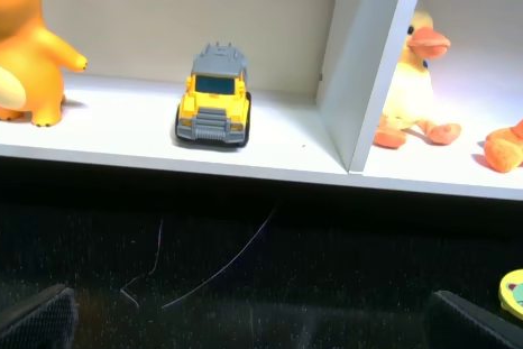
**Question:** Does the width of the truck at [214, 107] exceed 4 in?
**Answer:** no

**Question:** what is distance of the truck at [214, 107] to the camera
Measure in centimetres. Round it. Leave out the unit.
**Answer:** 29

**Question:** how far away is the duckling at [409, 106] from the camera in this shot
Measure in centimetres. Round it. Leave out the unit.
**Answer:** 34

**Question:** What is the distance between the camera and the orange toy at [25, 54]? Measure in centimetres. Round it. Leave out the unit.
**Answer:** 29

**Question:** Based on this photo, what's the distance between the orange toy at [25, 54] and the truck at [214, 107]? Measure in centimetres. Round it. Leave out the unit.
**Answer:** 16

